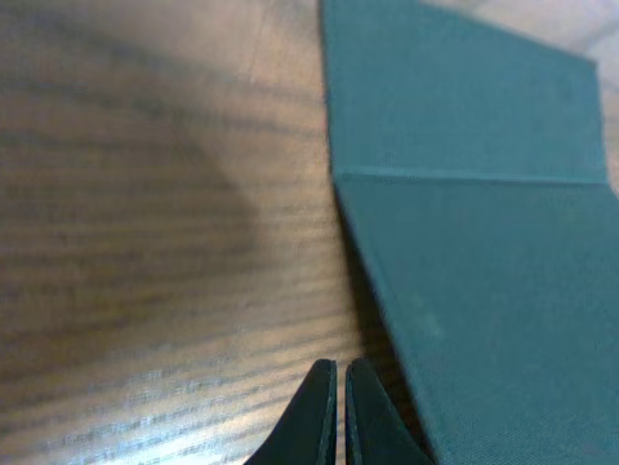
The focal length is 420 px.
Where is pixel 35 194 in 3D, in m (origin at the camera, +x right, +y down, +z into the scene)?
(-0.068, -0.009, 0.108)

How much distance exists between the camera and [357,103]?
0.156m

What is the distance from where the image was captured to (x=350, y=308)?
15.0 centimetres

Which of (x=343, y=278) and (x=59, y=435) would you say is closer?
(x=59, y=435)

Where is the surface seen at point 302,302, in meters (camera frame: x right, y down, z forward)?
(-0.002, 0.024, 0.141)

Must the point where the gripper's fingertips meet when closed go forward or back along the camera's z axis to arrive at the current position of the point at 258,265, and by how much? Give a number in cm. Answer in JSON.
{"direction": "forward", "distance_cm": 4.0}

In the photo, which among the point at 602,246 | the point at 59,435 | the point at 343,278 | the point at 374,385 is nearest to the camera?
the point at 374,385

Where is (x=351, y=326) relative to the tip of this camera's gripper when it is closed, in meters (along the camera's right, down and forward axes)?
(0.009, 0.000, 0.055)

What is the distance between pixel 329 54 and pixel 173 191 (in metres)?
0.076

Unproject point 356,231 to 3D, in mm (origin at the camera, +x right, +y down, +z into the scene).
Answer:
(16, 0, 139)

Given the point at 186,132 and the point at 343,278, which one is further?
the point at 343,278

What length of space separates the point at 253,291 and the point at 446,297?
0.064 metres

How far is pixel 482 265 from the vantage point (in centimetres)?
15.4

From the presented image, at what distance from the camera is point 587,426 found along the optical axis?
133 mm

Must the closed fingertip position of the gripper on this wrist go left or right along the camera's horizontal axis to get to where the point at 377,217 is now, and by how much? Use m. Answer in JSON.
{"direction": "right", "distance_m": 0.018}

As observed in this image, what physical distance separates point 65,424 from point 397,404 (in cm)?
10.9

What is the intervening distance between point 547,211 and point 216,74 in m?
0.162

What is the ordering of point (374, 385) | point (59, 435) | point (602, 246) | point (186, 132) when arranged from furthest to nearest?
point (602, 246) > point (186, 132) > point (59, 435) > point (374, 385)

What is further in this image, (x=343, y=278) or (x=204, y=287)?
(x=343, y=278)

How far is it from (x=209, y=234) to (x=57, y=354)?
0.159 feet

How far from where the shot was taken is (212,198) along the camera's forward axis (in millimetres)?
129

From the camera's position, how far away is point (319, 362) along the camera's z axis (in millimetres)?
90

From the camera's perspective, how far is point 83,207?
113mm

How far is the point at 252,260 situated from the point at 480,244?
8.9cm

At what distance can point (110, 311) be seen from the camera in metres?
0.114

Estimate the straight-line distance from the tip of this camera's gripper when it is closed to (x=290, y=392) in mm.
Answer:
47

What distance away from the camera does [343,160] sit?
0.495ft
